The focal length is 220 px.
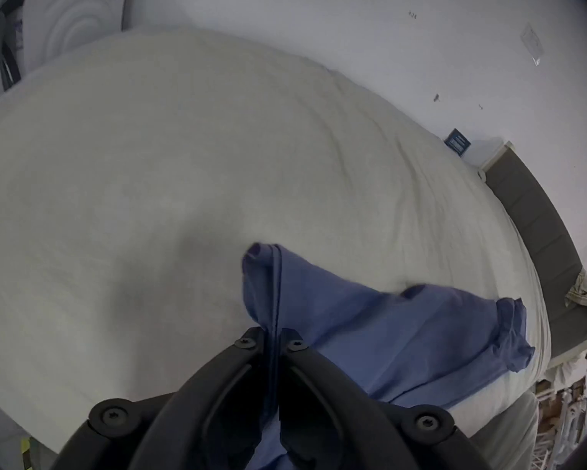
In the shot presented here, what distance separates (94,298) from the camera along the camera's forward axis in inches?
4.25

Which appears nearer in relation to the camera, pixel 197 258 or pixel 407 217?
pixel 197 258

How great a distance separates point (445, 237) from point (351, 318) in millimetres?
291

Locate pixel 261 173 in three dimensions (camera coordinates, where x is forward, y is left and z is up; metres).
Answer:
(0.231, 0.034, 0.067)

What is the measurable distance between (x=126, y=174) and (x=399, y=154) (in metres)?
0.502

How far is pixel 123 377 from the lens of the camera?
0.093 meters

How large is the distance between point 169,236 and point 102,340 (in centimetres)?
9.7

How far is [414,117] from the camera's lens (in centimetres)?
93.7

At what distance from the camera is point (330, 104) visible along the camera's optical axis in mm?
433

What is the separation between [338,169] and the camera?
0.966 ft

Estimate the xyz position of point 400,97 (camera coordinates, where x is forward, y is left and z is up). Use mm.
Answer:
(866, -547, 678)

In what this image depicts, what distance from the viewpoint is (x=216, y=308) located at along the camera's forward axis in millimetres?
146

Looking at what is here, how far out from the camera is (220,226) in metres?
0.180

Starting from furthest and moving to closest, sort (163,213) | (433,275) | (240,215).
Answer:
(433,275) > (240,215) > (163,213)

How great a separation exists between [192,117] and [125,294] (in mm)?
230

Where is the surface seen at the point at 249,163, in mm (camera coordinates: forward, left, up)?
(232, 48, 81)

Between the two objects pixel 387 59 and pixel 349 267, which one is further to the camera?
pixel 387 59

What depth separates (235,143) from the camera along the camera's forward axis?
24.1 cm

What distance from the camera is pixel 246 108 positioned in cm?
29.2

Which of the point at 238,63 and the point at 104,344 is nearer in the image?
the point at 104,344

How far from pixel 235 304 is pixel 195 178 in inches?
4.97

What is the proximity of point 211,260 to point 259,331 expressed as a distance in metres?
0.082

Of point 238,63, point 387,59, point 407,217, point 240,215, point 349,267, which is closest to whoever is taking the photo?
point 240,215
